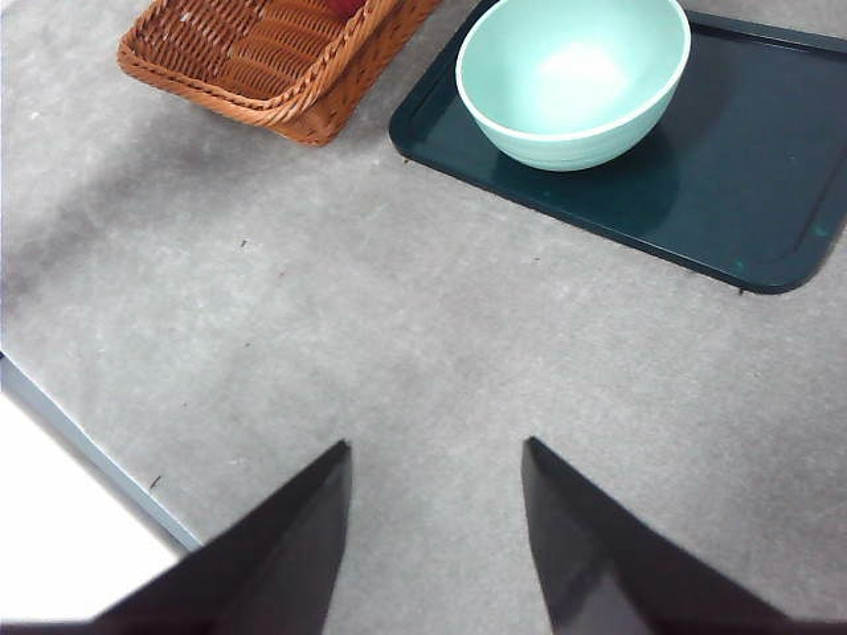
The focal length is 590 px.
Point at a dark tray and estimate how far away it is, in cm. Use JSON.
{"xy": [731, 192], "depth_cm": 31.6}
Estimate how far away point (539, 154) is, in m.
0.308
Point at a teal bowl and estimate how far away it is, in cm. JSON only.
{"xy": [565, 82], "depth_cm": 37.1}
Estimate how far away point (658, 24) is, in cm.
32.6
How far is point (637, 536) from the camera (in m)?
0.083
